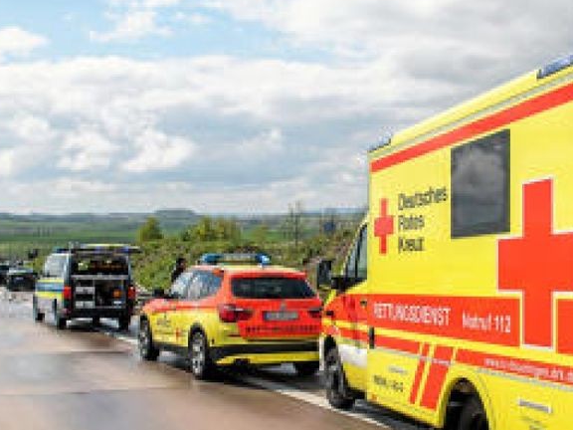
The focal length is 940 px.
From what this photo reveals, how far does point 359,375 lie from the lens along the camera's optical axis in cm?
1005

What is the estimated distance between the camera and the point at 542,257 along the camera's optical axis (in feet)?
20.5

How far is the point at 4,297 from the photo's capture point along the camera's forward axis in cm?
4156

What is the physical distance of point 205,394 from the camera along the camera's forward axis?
489 inches

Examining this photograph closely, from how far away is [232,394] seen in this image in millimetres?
12473

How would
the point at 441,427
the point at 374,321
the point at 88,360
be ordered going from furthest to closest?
the point at 88,360 → the point at 374,321 → the point at 441,427

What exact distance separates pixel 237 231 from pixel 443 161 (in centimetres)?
6742

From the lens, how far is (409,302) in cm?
854

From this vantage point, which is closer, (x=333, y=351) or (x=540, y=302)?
(x=540, y=302)

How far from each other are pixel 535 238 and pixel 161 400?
6.80 m

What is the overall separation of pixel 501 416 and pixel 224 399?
581cm

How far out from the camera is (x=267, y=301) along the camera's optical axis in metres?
13.3

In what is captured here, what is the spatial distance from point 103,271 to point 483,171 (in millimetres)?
17287

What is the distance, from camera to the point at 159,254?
62415 mm

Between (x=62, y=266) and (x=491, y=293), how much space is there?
18.0m

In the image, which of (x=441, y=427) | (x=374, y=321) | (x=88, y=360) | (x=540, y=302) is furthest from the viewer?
(x=88, y=360)

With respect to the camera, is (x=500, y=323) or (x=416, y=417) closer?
(x=500, y=323)

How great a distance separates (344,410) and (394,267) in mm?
2797

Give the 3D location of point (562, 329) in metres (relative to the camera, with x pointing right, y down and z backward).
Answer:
(1.78, 0.74, -5.99)

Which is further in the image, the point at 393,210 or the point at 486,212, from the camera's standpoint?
the point at 393,210

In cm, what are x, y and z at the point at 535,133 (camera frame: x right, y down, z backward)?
(171, -56, -637)

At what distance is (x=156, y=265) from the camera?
187ft

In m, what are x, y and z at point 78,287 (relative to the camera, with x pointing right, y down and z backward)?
(-4.95, 1.72, -22.81)
